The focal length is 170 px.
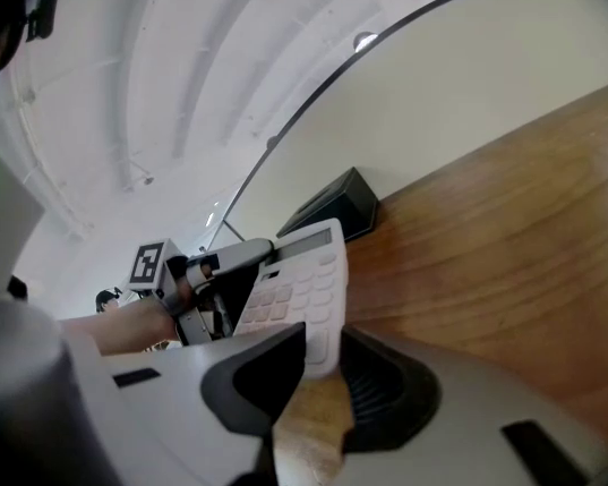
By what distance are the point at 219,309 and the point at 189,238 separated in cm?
519.3

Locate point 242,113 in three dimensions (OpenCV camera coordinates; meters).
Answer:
(-1.569, -3.126, 3.510)

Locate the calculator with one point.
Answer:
(300, 284)

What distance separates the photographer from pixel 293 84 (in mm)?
3469

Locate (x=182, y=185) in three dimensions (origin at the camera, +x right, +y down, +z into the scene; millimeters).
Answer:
(-2880, -1326, 3533)

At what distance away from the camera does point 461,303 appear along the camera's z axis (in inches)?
3.77

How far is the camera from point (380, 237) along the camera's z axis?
0.25 metres

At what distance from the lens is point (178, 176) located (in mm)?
3336

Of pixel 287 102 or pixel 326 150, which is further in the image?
pixel 287 102

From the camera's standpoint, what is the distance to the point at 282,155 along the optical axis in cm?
39.3

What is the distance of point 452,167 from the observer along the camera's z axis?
8.73 inches

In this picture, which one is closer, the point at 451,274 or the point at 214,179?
the point at 451,274

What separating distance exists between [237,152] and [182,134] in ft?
5.23

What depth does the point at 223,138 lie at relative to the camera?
3701mm

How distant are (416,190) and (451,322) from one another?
25.0 centimetres

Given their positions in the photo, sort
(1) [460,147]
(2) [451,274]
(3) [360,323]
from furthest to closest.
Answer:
(1) [460,147] > (3) [360,323] > (2) [451,274]

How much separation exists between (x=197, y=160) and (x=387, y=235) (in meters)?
4.62

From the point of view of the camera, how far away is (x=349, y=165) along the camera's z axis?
13.33 inches
